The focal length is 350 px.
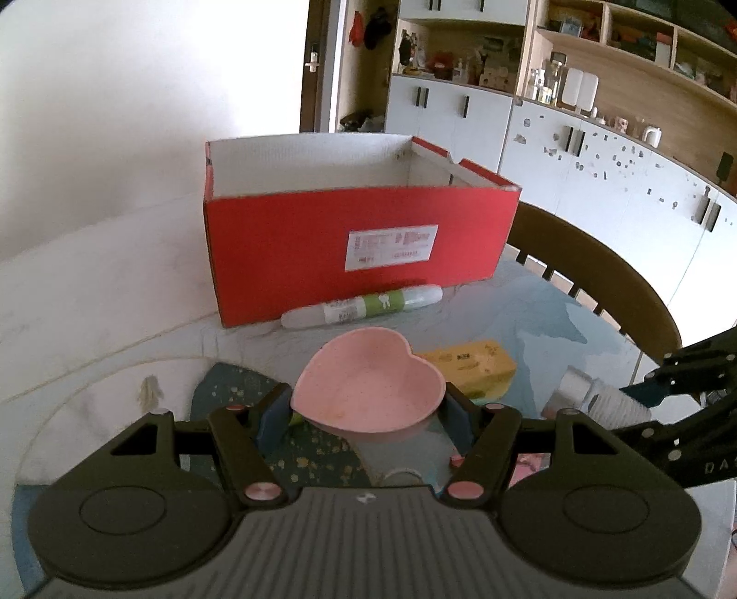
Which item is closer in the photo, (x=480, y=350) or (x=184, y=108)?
(x=480, y=350)

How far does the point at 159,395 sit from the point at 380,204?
0.652ft

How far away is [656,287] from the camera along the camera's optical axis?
4.141ft

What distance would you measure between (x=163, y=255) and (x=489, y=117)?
1896 millimetres

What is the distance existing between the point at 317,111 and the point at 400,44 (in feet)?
3.276

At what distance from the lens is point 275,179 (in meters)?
0.383

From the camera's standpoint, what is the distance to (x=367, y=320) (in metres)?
0.276

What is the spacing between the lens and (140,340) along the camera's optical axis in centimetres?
22.7

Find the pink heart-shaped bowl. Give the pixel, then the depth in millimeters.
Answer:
(369, 387), 149 millimeters

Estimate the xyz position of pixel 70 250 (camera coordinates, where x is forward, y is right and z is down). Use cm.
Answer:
(31.7, -37.8, -7.1)

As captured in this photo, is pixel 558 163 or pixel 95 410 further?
pixel 558 163

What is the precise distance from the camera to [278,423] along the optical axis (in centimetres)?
11.9

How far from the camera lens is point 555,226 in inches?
17.73

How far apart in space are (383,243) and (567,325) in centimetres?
20.1

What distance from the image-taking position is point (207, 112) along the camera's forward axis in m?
0.883

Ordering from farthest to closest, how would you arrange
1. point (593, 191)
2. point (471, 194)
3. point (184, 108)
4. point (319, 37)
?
point (319, 37)
point (593, 191)
point (184, 108)
point (471, 194)

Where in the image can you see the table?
[106,295]

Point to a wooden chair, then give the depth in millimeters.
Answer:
(599, 277), 404 millimeters

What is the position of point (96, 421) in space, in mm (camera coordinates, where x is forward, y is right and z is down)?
(165, -175, 76)

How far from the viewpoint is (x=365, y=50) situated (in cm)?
230.1

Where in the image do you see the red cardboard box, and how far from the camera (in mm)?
[359,240], 246 mm

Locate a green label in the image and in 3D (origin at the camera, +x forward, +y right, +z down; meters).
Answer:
(386, 302), at (0.273, 0.018, -0.003)
